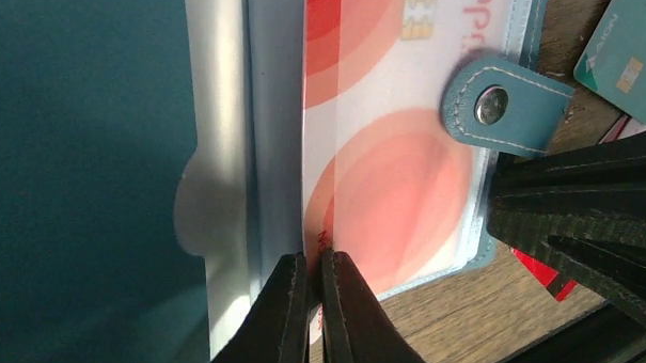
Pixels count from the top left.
Teleop question: on the wrist feed, do I drive up or down to aim at the teal-green card?
(1) up
(2) down

1

How far does the teal-green card sit to either side of the jaws?
(1) 97 millimetres to the right
(2) 97 millimetres to the left

1

By how much should the gripper move forward to bring its tips level with the teal-green card?
(1) 27 millimetres
(2) 261 millimetres
(3) 58 millimetres
(4) 123 millimetres

3

